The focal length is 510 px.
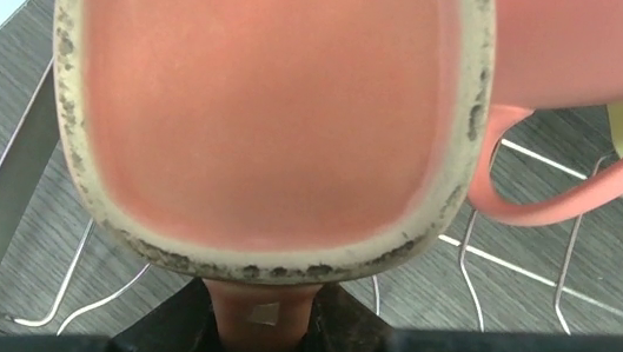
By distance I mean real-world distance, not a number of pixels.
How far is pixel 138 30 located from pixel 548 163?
0.703 ft

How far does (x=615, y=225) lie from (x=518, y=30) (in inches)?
6.45

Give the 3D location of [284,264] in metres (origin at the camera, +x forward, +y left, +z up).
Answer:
(0.072, 0.004, -0.013)

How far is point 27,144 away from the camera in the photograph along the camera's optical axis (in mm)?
197

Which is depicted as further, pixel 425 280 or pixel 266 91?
pixel 425 280

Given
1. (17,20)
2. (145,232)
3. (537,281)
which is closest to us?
(145,232)

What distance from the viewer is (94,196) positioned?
0.229 ft

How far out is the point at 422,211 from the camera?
0.238ft

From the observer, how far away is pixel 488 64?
0.238ft

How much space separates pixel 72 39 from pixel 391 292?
17.9cm

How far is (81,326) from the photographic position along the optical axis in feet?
0.634

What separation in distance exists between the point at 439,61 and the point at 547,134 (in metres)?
0.189

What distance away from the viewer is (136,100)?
70 millimetres

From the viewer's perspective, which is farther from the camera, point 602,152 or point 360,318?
point 602,152

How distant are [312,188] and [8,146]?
6.84 inches

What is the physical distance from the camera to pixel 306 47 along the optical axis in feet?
0.232

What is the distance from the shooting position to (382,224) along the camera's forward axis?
7.3 cm

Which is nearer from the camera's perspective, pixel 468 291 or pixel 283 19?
pixel 283 19

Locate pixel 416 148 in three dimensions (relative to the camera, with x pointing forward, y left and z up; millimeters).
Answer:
(73, -14, 4)

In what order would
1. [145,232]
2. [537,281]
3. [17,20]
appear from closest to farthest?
[145,232] < [17,20] < [537,281]

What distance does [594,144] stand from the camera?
0.797 ft

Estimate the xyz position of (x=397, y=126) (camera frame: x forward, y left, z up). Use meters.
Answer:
(0.072, -0.012, 0.007)

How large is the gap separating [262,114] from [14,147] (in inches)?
6.61
